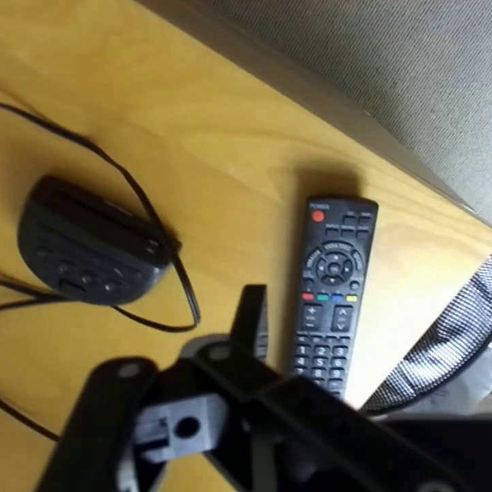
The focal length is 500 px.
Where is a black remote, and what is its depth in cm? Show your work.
Pixel: (341, 216)
Opposite edges: (300, 289), (361, 299)
Apparent span = sqrt((361 - 300)**2 + (299 - 289)**2) = 62 px
Actual span ~ 4.5 cm
Depth = focal length * actual span / apparent span = 500 * 4.5 / 62 = 36.3 cm
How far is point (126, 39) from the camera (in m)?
0.306
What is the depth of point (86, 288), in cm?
33.0
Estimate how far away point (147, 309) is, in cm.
38.3
